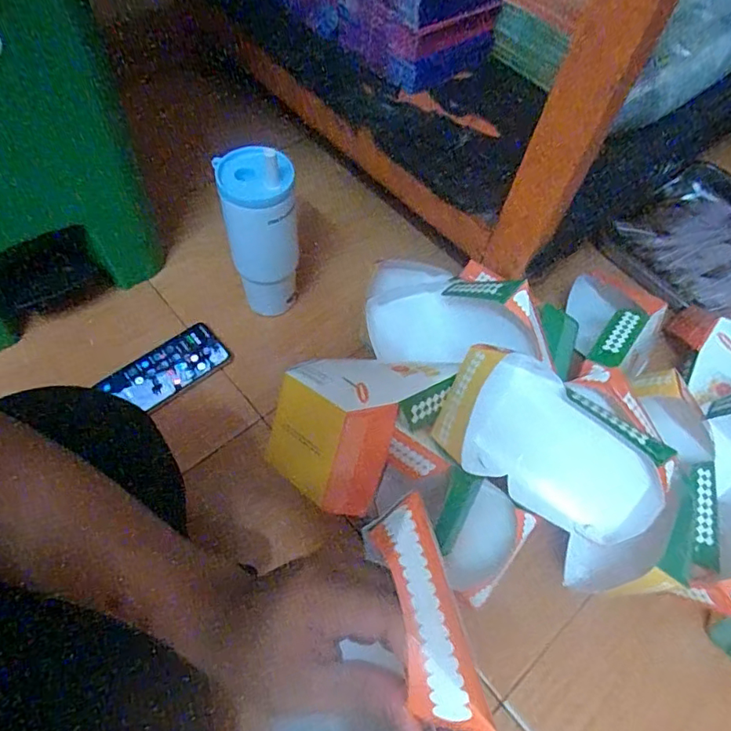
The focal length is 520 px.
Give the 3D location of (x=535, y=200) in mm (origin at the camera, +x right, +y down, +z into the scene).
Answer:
(195, -189, 597)

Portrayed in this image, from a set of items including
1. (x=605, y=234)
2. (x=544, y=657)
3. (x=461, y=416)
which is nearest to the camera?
(x=461, y=416)

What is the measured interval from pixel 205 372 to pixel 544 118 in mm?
492

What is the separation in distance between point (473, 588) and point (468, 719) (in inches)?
10.73

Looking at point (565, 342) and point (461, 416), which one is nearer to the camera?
point (461, 416)

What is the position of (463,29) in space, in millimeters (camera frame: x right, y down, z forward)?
(144, -494, 766)

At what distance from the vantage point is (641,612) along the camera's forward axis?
0.58 meters

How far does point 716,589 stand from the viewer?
0.45 metres

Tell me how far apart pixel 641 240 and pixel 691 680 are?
592mm

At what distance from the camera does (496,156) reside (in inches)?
32.66

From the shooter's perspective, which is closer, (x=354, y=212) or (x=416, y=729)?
(x=416, y=729)

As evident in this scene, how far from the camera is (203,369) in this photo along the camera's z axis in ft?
2.23

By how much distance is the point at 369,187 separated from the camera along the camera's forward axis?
2.803ft

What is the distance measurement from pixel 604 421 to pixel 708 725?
1.227 ft

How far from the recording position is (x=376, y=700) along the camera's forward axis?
22.6 centimetres

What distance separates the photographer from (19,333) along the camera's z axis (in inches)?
26.99

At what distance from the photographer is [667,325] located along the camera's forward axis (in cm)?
79.5

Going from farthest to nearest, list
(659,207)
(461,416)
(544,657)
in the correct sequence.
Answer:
(659,207), (544,657), (461,416)

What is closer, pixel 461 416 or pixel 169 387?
pixel 461 416

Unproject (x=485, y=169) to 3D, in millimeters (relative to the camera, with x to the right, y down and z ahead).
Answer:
(194, -319, 846)

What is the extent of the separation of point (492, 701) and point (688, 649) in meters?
0.24

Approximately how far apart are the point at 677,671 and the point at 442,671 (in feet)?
1.71

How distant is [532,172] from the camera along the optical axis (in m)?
0.58
